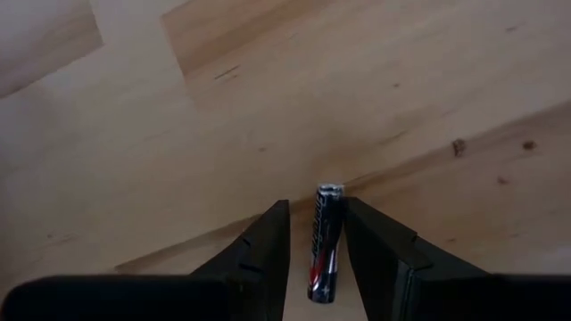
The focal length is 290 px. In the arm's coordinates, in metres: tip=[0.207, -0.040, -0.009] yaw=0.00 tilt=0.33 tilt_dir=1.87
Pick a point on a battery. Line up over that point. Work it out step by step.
Battery: at (330, 208)
Where the gripper would land: (314, 213)
Gap right in the image ≈ 0.006 m
Gap up in the image ≈ 0.002 m
Image right, in the arm's axes = (cos(yaw), sin(yaw)) = (cos(0.00), sin(0.00)) = (1.000, 0.000)
Image up, in the arm's axes = (-sin(yaw), cos(yaw)) = (0.000, 1.000)
Move = gap right · image right + gap up · image up = 0.006 · (1.000, 0.000) + 0.002 · (0.000, 1.000) = (0.006, 0.002) m
Goal = tip + move = (0.207, -0.040) + (0.006, 0.002) = (0.213, -0.038) m
Distance to move = √(0.006² + 0.002²) = 0.006 m
Lined up before the move (within 0.02 m)? 0.006 < 0.02, so yes
